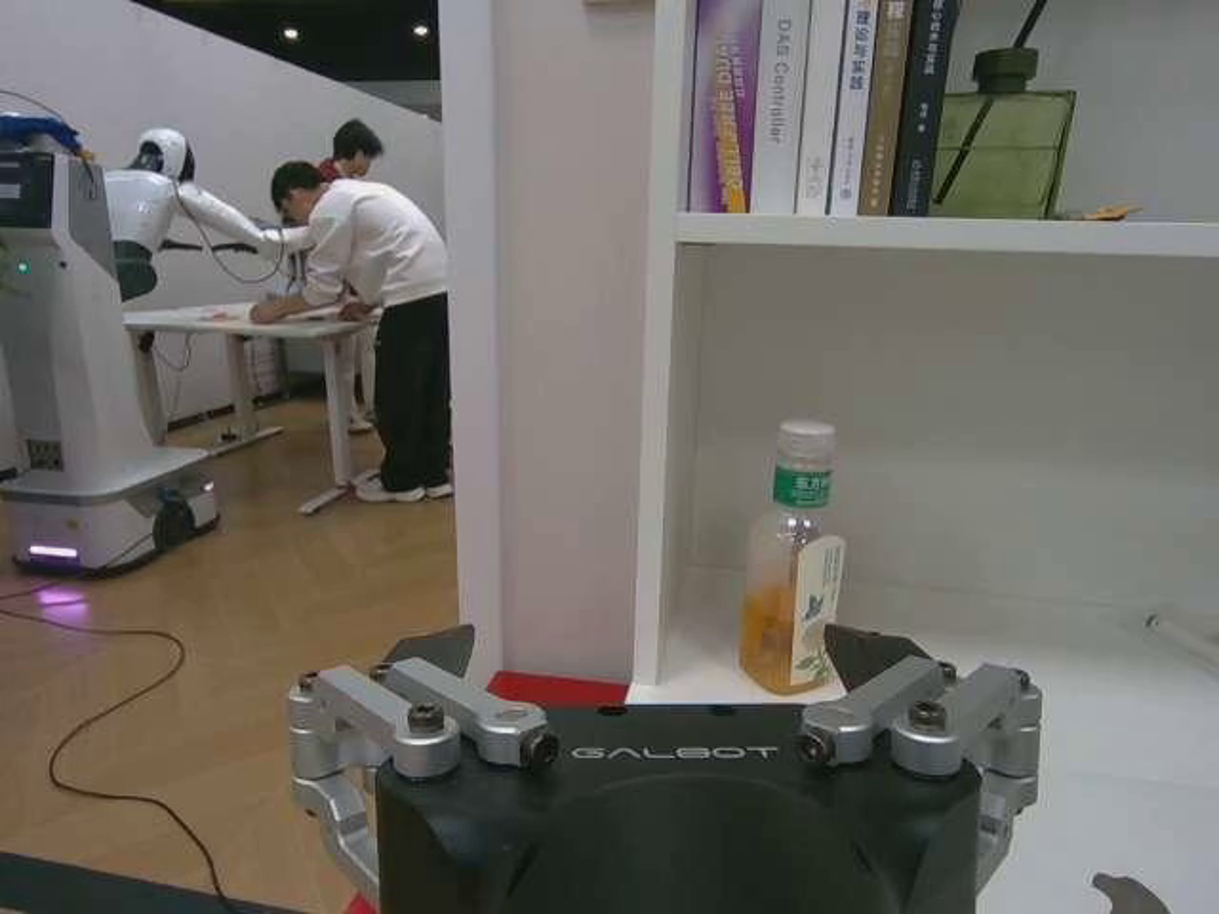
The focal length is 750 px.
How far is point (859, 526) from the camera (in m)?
0.750
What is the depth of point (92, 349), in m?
2.271
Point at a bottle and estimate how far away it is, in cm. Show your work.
Pixel: (793, 572)
Edges: (749, 553), (842, 562)
Span in pixels = sqrt((842 - 749)^2 + (562 - 553)^2) = 93 px
Physical span ≈ 6.7 cm
Distance = focal length * physical span / span in pixels = 750 * 6.7 / 93 = 54.0 cm
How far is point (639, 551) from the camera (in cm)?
54.3
